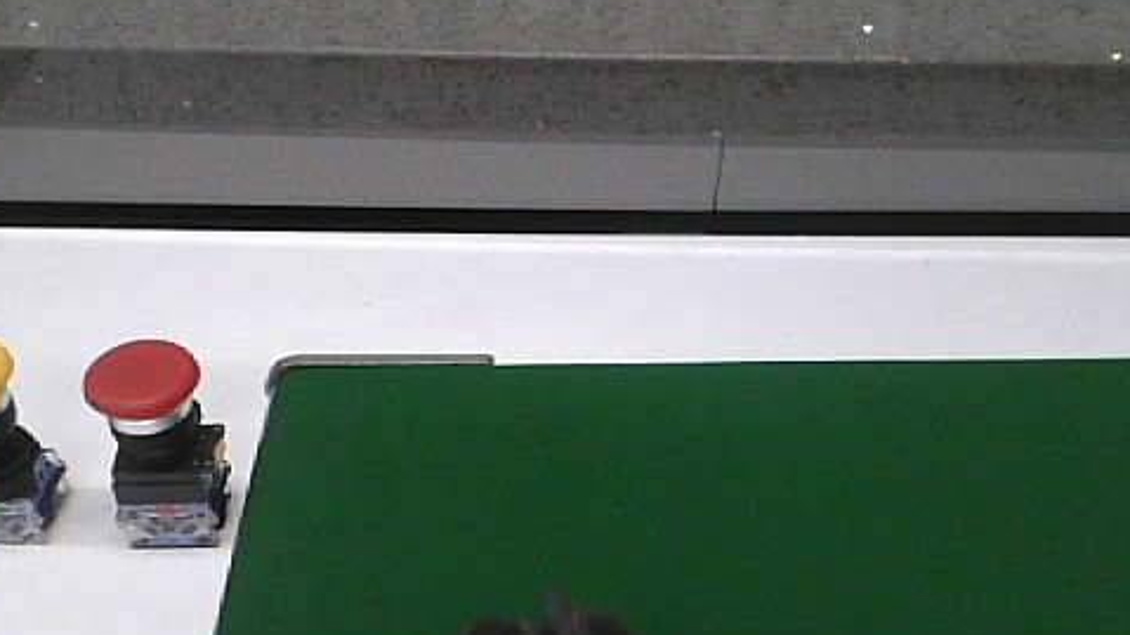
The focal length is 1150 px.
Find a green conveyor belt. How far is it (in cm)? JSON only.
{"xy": [888, 544], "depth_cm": 34.8}
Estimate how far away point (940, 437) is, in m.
0.382
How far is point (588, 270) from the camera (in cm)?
57.1
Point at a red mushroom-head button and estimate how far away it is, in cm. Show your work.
Pixel: (142, 378)
Edges: (86, 380), (196, 380)
Size in pixels = 196 - 86 = 110 px
Actual size ≈ 3.7 cm
Distance = focal length * actual size / size in pixels = 1150 * 3.7 / 110 = 38.7 cm
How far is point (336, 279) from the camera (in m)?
0.563
